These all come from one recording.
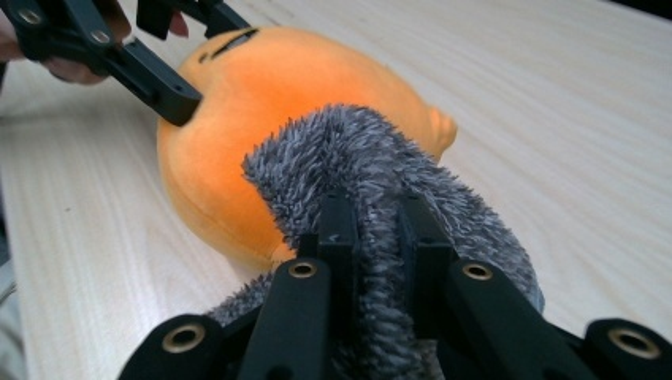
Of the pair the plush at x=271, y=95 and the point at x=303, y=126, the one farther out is the plush at x=271, y=95.
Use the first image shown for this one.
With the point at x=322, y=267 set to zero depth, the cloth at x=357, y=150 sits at 0.039 m.
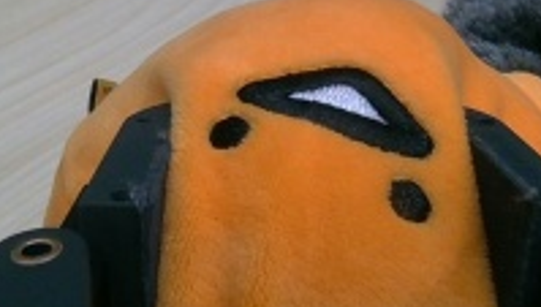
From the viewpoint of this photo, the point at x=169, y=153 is 0.087 m away.
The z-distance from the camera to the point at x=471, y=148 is 0.088 m.
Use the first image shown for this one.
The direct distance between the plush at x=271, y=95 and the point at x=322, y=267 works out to 0.094 m.
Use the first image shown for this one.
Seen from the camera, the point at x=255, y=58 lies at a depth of 0.146 m.
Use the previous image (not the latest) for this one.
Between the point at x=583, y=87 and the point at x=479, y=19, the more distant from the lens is the point at x=479, y=19.
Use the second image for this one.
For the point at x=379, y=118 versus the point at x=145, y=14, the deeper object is the point at x=145, y=14.
